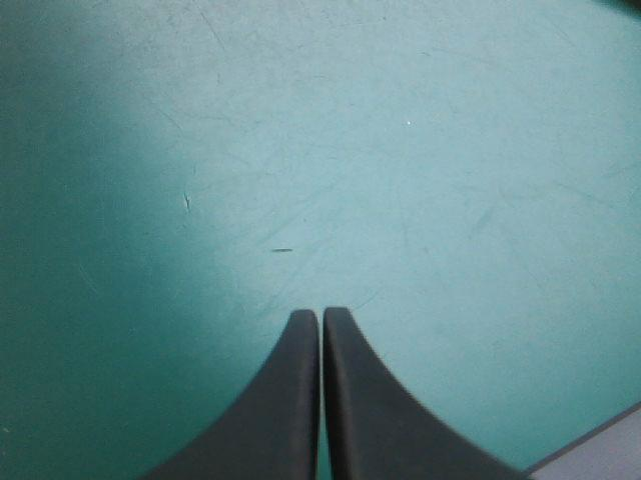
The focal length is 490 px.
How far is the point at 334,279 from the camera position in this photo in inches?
9.00

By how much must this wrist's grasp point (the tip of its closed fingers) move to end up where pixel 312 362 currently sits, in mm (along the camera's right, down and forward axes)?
(-2, -4, -28)

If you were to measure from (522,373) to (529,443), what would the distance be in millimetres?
28

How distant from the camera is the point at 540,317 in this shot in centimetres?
23.0

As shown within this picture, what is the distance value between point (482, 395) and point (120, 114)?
21.4 cm

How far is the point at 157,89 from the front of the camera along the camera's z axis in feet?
0.825

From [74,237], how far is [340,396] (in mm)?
186

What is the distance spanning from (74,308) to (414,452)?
0.194 m

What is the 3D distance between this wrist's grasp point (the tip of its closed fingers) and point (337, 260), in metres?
0.112

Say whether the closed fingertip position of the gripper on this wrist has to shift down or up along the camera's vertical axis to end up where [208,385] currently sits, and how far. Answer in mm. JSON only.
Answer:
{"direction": "down", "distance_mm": 41}

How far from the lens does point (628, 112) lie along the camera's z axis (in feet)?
0.870

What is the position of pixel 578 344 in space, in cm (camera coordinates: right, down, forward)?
(11.9, 5.9, 22.7)

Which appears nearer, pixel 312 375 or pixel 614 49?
pixel 312 375

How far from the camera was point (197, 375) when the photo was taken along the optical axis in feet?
0.698

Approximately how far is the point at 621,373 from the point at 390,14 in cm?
21.2

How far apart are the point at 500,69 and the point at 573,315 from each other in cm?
13.2

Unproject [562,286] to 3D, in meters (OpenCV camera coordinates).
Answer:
(0.116, 0.034, 0.235)

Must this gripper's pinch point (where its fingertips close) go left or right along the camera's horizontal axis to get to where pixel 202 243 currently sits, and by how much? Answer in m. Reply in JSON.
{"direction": "left", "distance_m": 0.054}

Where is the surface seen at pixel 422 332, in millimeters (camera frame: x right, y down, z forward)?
(48, 53, 224)

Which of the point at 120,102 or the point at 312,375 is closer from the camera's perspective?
the point at 312,375

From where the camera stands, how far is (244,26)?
0.873ft

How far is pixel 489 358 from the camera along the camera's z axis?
0.732 ft

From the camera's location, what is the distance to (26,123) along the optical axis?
0.788 ft

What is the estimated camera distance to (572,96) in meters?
0.266

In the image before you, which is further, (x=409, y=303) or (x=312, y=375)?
(x=409, y=303)
